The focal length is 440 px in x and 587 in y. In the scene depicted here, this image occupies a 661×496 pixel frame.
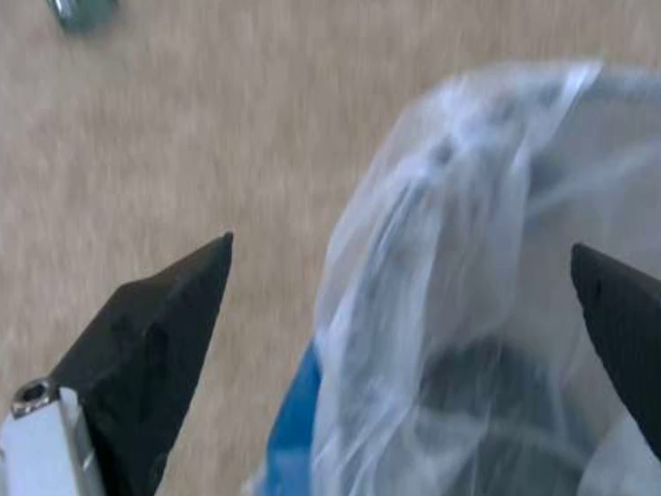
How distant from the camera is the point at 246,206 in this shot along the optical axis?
1.601 ft

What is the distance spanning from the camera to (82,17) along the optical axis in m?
0.58

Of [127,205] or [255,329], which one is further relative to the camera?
[127,205]

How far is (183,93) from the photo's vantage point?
21.41 inches

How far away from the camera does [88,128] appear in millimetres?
542

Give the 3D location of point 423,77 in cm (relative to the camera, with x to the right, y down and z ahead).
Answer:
(11.2, -15.2, 51.5)

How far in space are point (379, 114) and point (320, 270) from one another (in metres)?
0.16

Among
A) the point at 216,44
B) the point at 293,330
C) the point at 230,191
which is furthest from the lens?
the point at 216,44

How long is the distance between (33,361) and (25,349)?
0.049ft

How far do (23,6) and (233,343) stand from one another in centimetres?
47.7

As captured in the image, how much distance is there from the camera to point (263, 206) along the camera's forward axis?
48.6cm

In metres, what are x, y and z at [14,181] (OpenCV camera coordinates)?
(-0.361, -0.057, 0.528)

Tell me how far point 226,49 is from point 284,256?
23.0cm

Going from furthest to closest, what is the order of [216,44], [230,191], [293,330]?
[216,44] > [230,191] > [293,330]

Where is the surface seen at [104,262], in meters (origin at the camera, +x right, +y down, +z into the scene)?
(-0.239, 0.012, 0.482)

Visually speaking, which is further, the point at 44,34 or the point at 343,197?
the point at 44,34

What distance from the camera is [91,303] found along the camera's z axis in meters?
0.47

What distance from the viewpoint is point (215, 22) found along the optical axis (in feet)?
1.89

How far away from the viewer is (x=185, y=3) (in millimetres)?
591

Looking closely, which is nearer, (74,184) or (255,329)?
(255,329)

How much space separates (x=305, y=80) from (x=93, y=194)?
26.0cm

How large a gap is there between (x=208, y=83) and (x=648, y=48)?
534 mm

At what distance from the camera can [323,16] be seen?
0.56 meters
